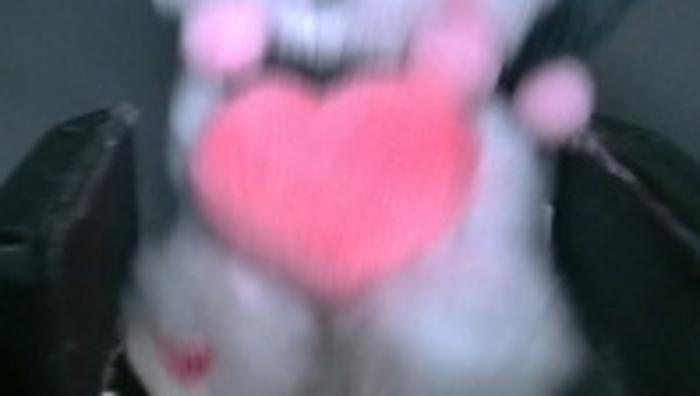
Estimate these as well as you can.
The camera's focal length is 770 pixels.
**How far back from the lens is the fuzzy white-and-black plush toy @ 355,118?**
0.077 meters

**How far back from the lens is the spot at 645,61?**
0.135 meters

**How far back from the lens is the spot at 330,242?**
0.077 meters

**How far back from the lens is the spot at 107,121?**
0.092 meters

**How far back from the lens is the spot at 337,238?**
0.077 meters

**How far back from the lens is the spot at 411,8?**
0.079 meters

